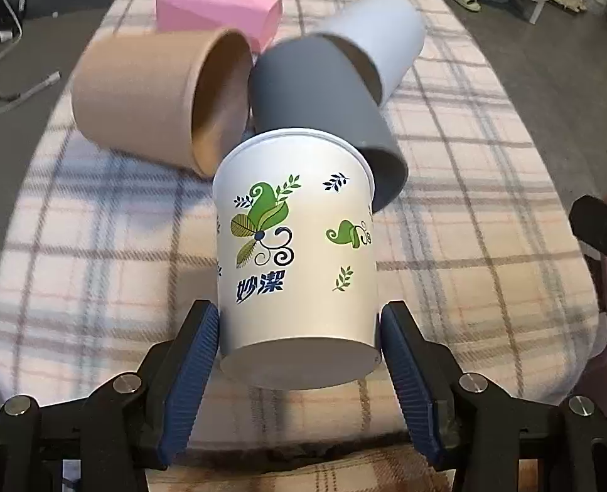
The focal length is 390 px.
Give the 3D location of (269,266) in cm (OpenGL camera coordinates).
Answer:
(-1.0, -0.6, -11.1)

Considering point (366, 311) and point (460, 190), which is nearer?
point (366, 311)

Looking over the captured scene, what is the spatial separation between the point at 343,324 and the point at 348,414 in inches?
3.66

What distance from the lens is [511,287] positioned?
214 mm

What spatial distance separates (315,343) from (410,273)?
124mm

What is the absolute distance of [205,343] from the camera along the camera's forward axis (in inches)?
4.04

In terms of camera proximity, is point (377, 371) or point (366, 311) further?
point (377, 371)

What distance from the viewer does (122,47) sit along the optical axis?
0.580 feet

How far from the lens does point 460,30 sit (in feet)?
1.155

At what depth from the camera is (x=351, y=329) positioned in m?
0.106

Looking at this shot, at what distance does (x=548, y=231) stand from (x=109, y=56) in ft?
0.999

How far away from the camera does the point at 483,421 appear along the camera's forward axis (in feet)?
0.212

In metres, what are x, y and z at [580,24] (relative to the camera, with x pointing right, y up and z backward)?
(1.743, 1.322, -1.631)

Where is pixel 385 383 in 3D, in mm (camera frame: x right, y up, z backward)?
(41, -70, -183)

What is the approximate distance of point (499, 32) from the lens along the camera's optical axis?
4.373 feet

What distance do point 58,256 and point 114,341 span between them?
66mm

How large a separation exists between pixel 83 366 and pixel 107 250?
6.8 cm

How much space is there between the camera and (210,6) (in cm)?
25.5

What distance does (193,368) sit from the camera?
0.090 m

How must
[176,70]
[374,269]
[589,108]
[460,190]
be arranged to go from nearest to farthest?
1. [374,269]
2. [176,70]
3. [460,190]
4. [589,108]

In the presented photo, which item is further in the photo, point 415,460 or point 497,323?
point 497,323

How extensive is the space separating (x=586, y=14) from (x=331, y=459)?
3.014 metres

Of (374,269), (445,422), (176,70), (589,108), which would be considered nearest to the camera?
(445,422)
